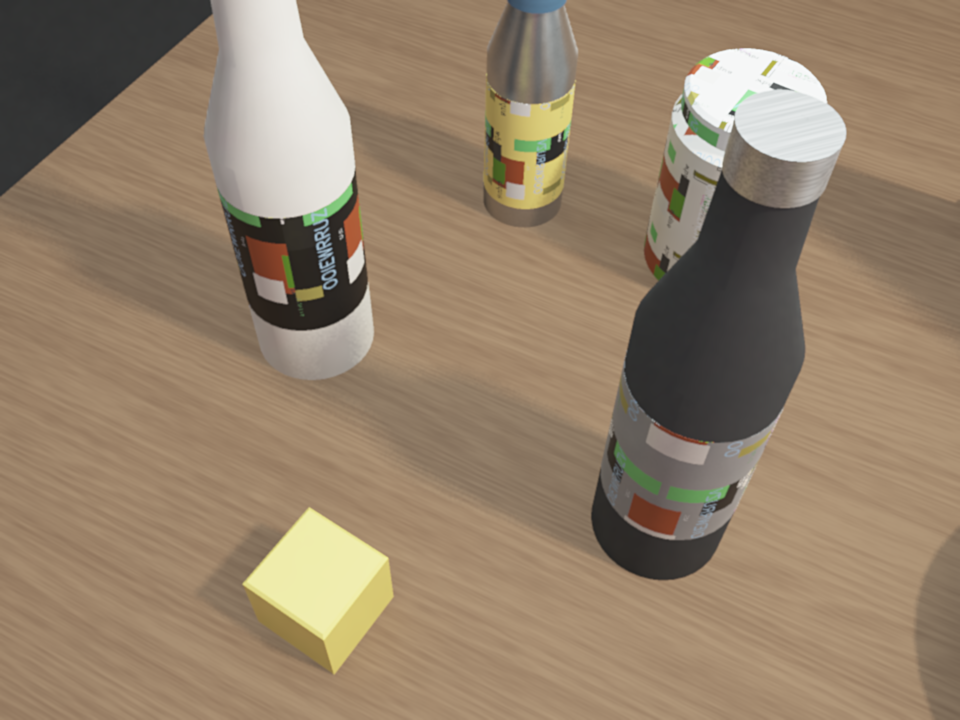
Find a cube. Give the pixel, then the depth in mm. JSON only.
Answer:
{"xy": [320, 589], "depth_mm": 386}

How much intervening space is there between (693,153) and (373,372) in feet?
0.62

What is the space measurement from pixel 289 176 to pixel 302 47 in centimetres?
5.0

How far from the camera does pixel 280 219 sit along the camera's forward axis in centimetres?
40.6

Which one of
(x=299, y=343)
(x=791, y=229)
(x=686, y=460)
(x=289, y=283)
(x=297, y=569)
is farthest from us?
(x=299, y=343)

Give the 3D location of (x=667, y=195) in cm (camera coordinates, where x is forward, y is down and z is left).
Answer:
(49.3, -8.3, -9.4)

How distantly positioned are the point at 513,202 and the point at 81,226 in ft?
0.81

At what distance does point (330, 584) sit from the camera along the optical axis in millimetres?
387

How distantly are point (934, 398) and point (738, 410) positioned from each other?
223 millimetres

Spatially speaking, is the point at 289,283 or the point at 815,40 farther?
the point at 815,40

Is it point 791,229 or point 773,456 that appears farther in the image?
point 773,456

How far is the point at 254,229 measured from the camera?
0.41 m

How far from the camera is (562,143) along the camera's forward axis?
0.53m

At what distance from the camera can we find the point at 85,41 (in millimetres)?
2188

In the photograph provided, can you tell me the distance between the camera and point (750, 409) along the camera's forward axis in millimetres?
328

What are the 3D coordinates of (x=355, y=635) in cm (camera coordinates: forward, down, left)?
(40.6, 11.4, 5.2)

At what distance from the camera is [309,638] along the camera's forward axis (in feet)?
1.27

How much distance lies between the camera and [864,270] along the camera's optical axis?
0.55m
